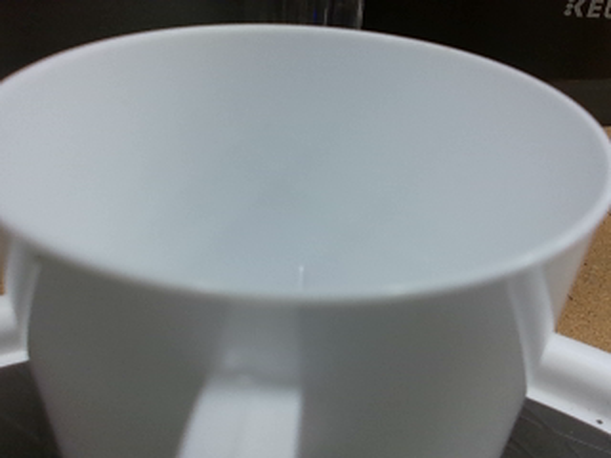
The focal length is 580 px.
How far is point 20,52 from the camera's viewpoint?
1.947 feet

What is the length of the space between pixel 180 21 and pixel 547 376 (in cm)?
57.1

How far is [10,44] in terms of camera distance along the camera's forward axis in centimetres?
58.8

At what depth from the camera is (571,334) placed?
0.441 meters

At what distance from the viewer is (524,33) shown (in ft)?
1.041

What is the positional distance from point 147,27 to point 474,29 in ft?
1.285

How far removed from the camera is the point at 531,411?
0.452 feet

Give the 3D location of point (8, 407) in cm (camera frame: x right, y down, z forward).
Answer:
(-6.8, 4.0, 13.0)

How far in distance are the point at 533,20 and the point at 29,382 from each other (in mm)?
293

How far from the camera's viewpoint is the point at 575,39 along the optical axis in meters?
0.314

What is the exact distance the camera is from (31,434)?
12.7 cm

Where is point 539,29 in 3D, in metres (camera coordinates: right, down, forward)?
(0.120, -0.106, 0.314)

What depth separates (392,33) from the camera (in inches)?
16.56

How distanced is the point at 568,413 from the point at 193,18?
0.577 metres

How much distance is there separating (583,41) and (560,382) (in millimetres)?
238

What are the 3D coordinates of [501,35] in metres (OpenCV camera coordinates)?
(0.102, -0.106, 0.323)

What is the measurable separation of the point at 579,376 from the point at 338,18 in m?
0.320

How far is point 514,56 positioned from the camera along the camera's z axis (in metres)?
0.325
